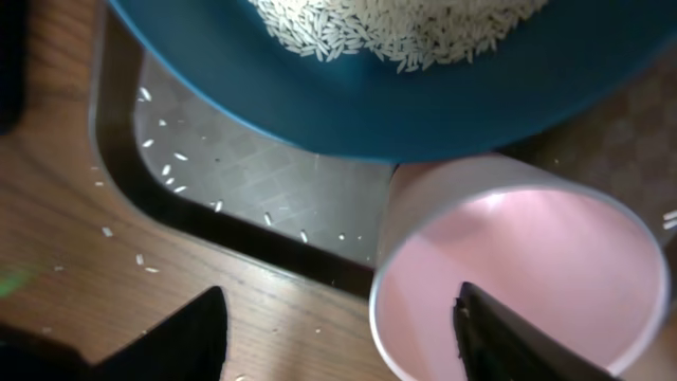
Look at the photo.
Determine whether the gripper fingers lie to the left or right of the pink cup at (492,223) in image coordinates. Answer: left
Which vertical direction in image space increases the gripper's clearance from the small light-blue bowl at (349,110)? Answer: down
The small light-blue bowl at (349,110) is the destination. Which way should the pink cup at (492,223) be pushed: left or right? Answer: left
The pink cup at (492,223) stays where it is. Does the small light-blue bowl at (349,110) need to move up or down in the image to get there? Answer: down
